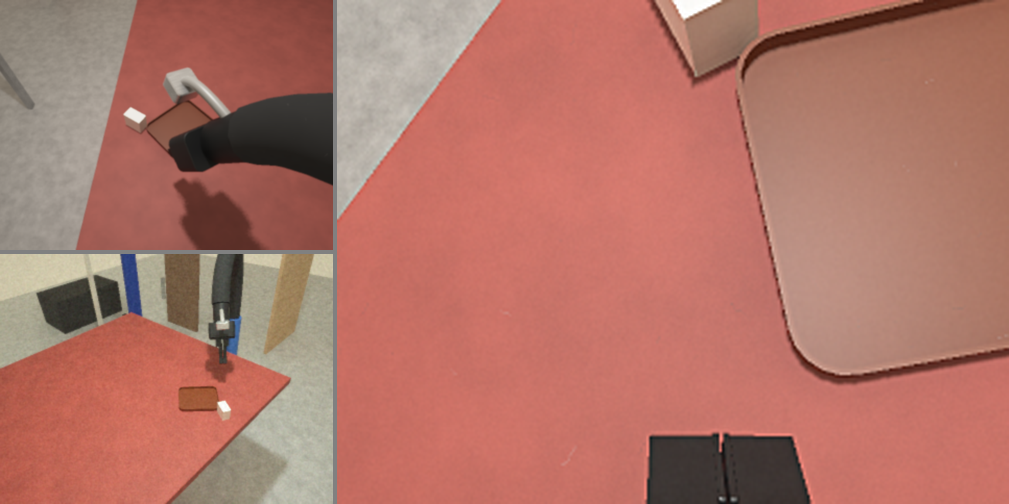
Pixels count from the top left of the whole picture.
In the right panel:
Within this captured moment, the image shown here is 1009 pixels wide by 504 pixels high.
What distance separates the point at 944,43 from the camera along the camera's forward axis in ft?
0.884

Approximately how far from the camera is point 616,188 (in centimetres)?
27.7

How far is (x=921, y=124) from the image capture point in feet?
0.864

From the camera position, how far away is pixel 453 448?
0.263 m

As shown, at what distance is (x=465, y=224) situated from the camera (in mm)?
282

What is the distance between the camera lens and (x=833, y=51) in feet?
0.902

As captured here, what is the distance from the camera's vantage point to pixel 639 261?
0.269 meters

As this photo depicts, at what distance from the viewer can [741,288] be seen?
0.859 feet
